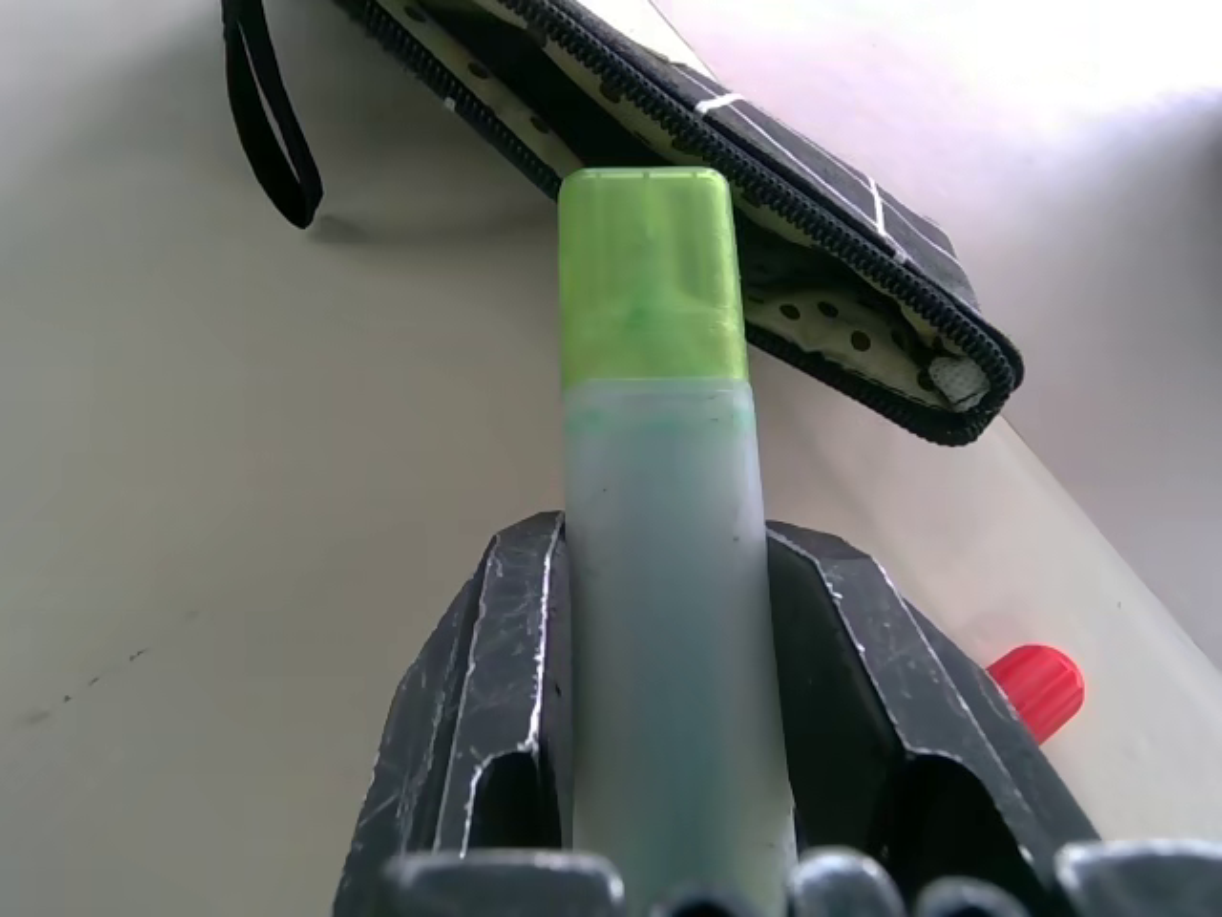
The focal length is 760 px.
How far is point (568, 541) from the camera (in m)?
0.09
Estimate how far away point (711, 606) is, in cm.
8.2
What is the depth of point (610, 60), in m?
0.14
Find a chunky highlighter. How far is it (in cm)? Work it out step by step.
Pixel: (659, 497)
Edge pixels: (568, 545), (764, 540)
Apparent span = √((764 - 568)² + (545 - 540)²) = 196 px
True span ≈ 2.3 cm
Depth = focal length × true span / apparent span = 760 × 2.3 / 196 = 8.9 cm
